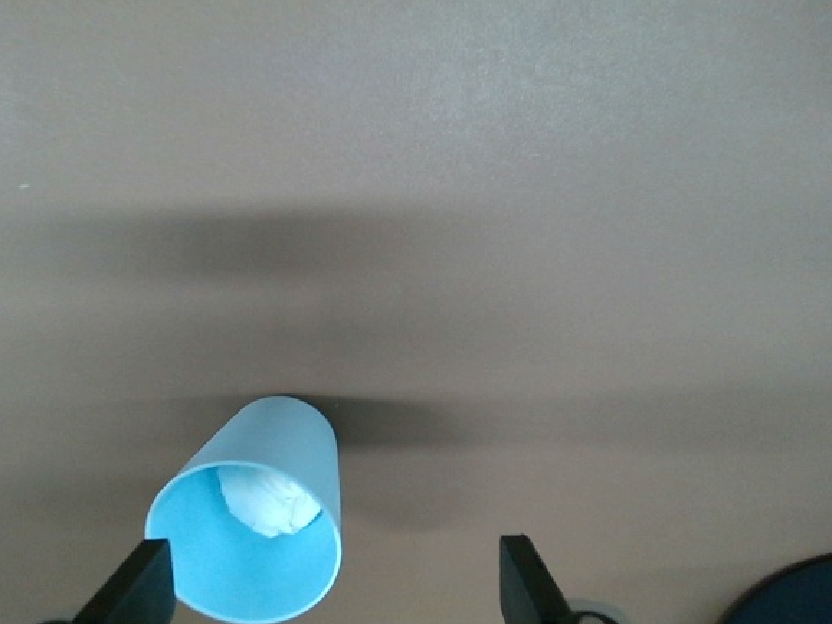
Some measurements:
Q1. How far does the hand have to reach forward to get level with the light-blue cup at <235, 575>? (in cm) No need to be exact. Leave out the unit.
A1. 8

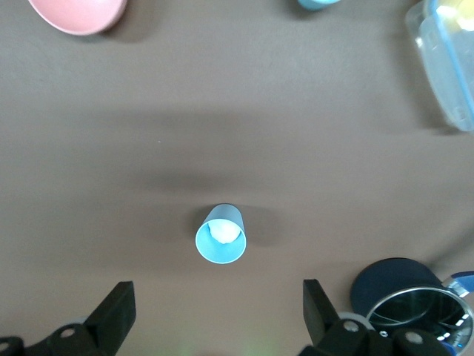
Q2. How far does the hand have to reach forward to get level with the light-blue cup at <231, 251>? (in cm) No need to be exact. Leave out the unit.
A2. 29

